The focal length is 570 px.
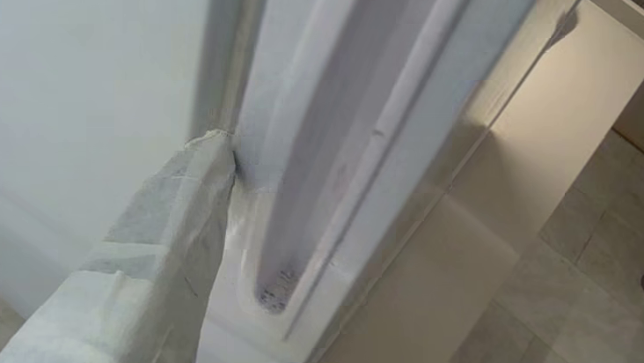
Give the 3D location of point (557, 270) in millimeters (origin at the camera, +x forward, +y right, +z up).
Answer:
(1572, 673, -254)

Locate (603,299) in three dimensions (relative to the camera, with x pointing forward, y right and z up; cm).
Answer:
(154.6, 80.3, -33.6)

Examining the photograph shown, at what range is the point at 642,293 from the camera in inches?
62.73

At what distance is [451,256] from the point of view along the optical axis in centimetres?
43.1

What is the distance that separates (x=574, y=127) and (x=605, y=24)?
0.242 metres

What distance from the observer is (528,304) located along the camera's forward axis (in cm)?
150.9

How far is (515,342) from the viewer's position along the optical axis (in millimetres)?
1448

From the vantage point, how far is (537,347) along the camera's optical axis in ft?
4.658

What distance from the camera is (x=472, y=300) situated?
1.353 ft

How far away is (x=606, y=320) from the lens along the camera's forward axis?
1516mm

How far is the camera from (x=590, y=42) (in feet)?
2.276

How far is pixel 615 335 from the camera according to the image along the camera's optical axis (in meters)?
1.487

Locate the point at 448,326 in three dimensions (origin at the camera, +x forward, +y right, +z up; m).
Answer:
(0.393, 0.088, -0.101)
